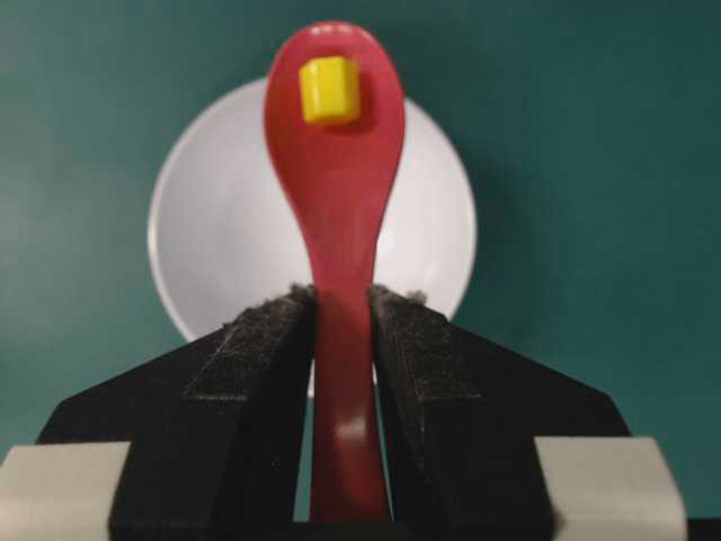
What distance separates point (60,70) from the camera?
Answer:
About 45 cm
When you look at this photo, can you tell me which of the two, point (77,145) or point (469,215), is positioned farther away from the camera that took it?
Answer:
Point (77,145)
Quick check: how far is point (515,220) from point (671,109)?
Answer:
About 11 cm
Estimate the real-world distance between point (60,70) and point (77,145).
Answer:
About 5 cm
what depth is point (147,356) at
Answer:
About 42 cm
